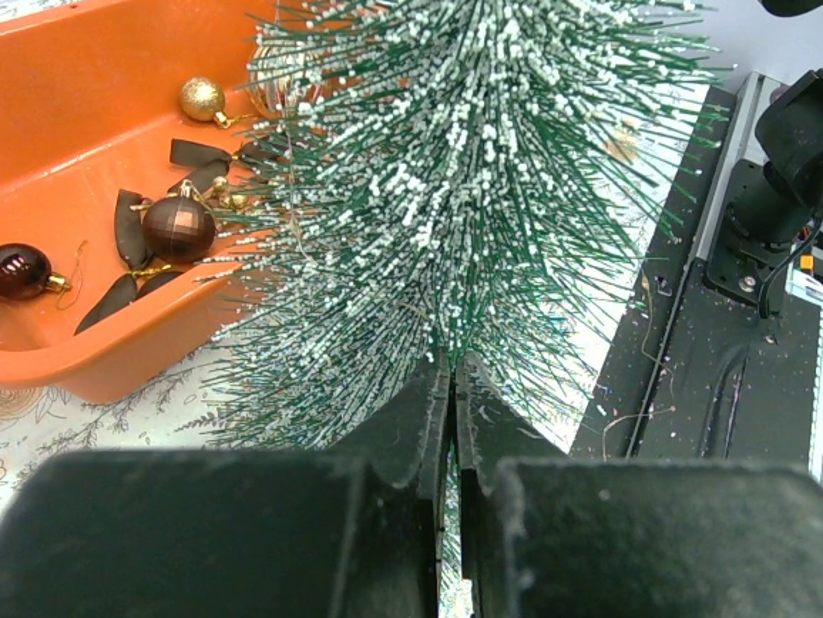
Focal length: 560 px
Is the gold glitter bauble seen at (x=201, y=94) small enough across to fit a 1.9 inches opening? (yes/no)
Yes
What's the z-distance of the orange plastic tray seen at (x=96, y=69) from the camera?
0.435 meters
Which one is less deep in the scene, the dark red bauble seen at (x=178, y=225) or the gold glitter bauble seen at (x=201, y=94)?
The dark red bauble
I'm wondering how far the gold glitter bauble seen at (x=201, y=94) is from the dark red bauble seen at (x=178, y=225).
0.161 meters
